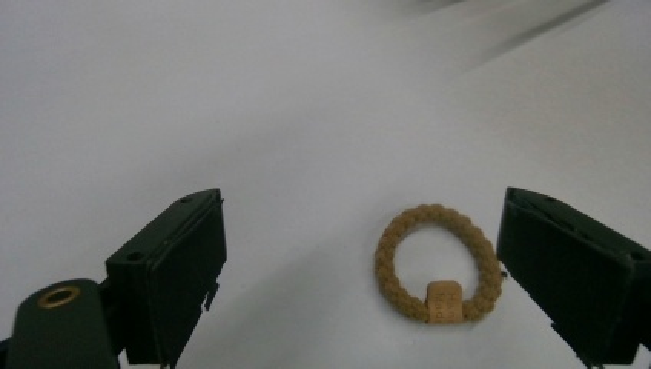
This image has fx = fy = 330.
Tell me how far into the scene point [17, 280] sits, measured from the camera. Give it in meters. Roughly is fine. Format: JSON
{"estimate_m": 0.13}
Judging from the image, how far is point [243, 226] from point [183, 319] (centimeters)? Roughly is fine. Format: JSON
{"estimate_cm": 8}
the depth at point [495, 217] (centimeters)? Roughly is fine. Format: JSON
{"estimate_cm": 17}
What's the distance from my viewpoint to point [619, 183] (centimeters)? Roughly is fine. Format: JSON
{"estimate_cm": 19}
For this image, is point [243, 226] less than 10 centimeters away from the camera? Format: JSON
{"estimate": false}
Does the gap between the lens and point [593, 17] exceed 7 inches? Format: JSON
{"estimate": true}
